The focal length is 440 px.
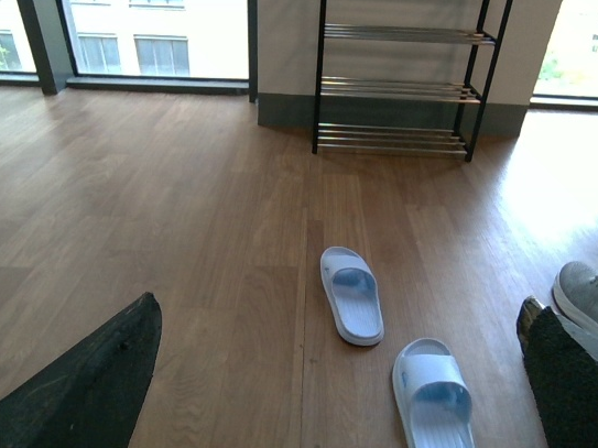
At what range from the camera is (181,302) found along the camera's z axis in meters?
0.809

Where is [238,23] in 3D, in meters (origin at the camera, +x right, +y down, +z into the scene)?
(-0.254, -0.838, 1.814)

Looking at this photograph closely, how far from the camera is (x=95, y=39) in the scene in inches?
75.26

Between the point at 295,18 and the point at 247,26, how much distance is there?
1.269 ft

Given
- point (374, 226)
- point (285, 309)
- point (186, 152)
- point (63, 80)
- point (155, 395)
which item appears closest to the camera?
point (155, 395)

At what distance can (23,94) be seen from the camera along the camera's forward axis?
6.103 feet

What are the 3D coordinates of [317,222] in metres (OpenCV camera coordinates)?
(0.044, -0.003, 1.040)

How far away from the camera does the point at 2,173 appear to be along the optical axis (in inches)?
48.55

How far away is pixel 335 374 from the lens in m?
0.689

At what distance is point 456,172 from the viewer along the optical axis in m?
1.284

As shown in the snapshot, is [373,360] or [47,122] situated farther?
[47,122]

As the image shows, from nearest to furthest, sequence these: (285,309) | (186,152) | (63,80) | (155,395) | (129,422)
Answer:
(129,422), (155,395), (285,309), (186,152), (63,80)

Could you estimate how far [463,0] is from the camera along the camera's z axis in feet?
4.231

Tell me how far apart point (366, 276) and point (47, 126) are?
52.50 inches

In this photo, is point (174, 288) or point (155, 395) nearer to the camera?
point (155, 395)

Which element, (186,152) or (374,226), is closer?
(374,226)

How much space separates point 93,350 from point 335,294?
0.742 metres

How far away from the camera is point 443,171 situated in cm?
129.0

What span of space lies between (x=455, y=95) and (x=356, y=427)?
1.170m

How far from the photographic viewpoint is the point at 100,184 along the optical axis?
119.2 cm

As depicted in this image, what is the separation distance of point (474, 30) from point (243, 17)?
934 millimetres

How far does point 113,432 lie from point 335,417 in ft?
1.981

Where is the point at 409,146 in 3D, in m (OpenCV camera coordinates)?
(0.358, -0.251, 1.430)
